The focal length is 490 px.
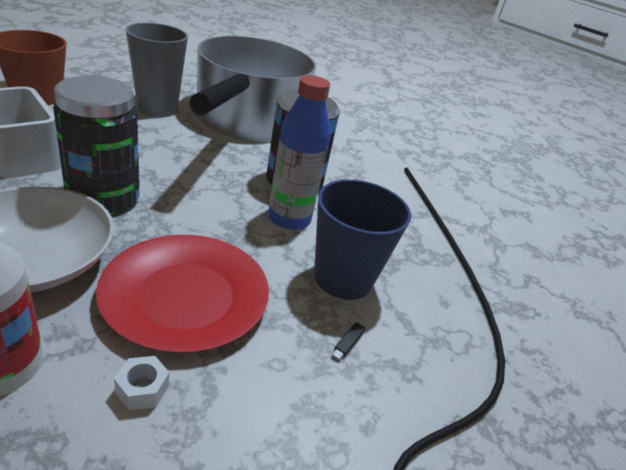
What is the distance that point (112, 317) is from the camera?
1.288 feet

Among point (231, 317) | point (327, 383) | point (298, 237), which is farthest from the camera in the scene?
point (298, 237)

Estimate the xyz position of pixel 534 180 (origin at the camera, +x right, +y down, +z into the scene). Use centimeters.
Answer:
(34.5, -8.5, 77.0)

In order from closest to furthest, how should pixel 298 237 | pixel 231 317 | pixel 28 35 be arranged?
pixel 231 317 → pixel 298 237 → pixel 28 35

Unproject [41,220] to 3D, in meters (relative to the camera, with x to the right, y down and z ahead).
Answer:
(-0.260, -0.014, 0.475)

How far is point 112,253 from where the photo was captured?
0.470m

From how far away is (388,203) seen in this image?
478mm

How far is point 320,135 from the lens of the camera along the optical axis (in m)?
0.489

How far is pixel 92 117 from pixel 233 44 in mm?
381

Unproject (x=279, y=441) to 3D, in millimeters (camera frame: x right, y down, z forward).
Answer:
(-24, 146, 350)

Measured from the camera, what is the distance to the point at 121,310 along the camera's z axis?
0.403 meters

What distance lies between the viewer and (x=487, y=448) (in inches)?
14.79

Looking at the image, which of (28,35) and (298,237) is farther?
(28,35)

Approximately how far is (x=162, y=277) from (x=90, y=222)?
9.4cm

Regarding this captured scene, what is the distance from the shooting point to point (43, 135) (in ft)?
1.733

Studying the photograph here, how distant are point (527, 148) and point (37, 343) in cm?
81.0

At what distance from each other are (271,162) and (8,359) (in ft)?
1.159

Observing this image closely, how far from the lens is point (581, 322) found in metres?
0.515

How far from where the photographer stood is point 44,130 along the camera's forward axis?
0.526 m

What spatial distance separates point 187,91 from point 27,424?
59.0 centimetres

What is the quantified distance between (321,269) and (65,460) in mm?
252

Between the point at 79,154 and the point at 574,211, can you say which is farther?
the point at 574,211

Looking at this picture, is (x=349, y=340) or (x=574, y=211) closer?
(x=349, y=340)
